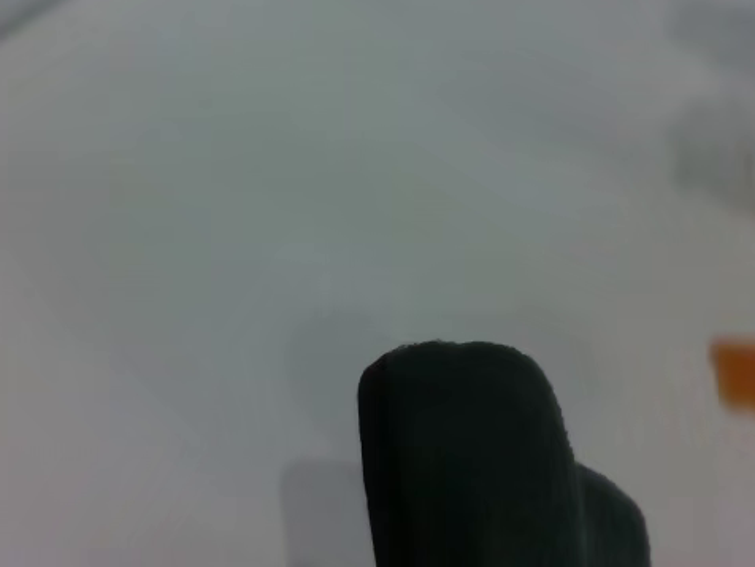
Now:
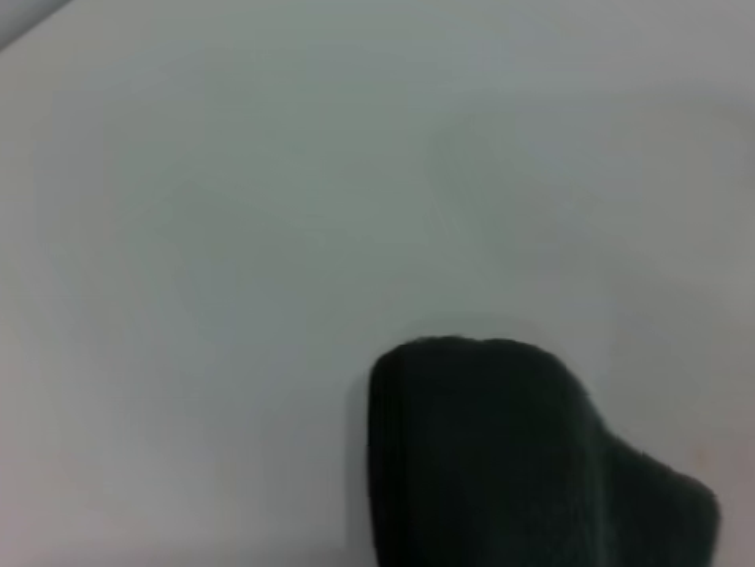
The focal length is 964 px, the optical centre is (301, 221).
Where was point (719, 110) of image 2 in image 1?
[512, 114]
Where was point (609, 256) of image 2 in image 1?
[444, 199]
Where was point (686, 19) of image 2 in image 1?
[487, 62]
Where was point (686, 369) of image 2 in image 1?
[499, 261]
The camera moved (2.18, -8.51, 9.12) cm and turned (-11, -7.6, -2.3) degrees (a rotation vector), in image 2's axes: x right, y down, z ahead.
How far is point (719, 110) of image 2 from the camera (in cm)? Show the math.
Match in image 1: (512, 114)
Lens distortion: small
With the camera's turn undone = (512, 114) rotated by (11, 7.6, 2.3) degrees = (672, -76)
Shift in y = -76 - 110 = -186 px
Pixels from centre = -76 - 221 = -297 px
Depth = (focal length * move down - pixels from centre * move ahead) / shift = (964 * (-8.51) - (-297) * 9.12) / (-186) = (-8203.64 - (-2708.64)) / (-186) = -5495 / (-186) = 29.5 cm
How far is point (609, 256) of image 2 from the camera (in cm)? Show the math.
Match in image 1: (444, 199)
Lens distortion: small
With the camera's turn undone = (444, 199) rotated by (11, 7.6, 2.3) degrees = (588, 16)
Shift in y = 16 - 256 = -240 px
Pixels from centre = 16 - 221 = -205 px
Depth = (focal length * move down - pixels from centre * move ahead) / shift = (964 * (-8.51) - (-205) * 9.12) / (-240) = (-8203.64 - (-1869.6)) / (-240) = -6334.04 / (-240) = 26.4 cm
